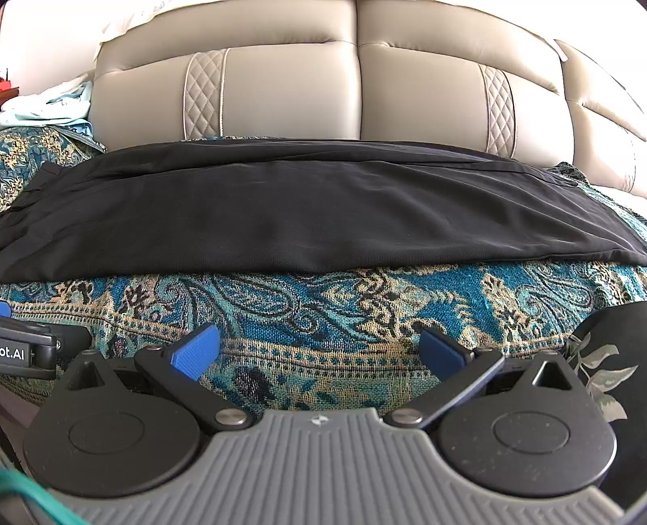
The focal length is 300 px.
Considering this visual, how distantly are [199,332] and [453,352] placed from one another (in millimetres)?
95

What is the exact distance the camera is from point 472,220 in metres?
0.225

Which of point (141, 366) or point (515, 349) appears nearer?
point (141, 366)

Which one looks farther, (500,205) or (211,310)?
(500,205)

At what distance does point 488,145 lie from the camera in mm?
581

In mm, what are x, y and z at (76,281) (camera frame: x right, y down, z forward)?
(-181, 18, 170)

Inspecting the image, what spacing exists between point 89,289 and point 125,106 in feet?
1.953

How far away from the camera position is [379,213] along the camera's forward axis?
230 millimetres

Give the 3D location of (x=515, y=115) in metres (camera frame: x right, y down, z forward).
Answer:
(0.471, -0.340, 0.557)

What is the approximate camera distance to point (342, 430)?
0.172ft

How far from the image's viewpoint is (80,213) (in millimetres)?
228

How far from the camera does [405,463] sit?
4.2 centimetres

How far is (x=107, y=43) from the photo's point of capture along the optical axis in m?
0.489

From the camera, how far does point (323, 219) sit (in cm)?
22.4

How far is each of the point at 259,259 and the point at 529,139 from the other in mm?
737

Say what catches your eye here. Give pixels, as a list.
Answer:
- dark floral fabric (606, 363)

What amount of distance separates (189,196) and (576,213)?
1.395 ft

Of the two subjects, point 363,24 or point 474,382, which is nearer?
point 474,382
